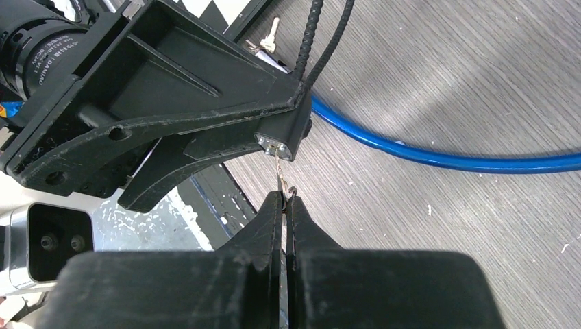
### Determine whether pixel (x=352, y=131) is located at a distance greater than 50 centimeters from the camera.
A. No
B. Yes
A

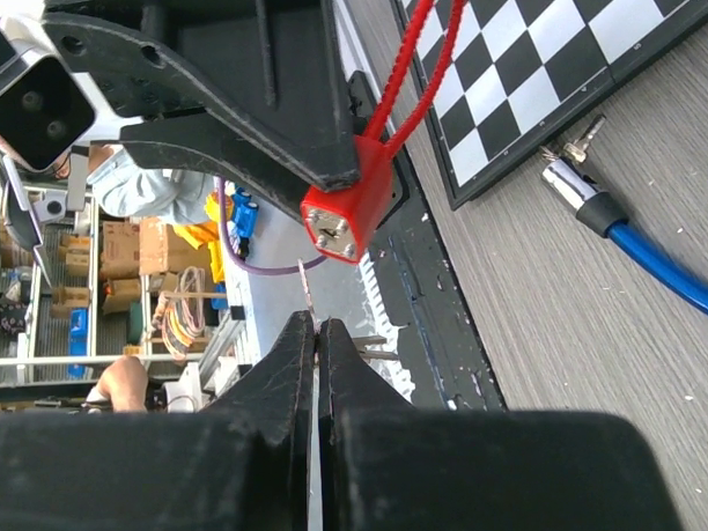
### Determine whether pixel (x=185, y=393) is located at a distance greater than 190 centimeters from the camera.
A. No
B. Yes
A

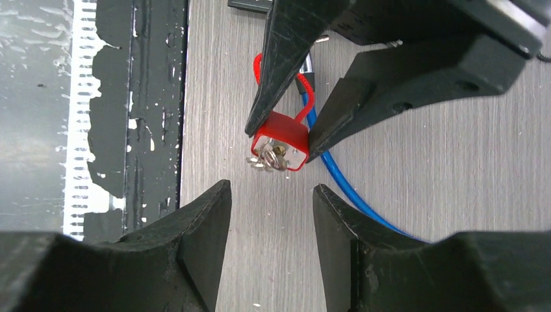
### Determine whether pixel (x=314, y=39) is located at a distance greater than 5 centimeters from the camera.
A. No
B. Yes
B

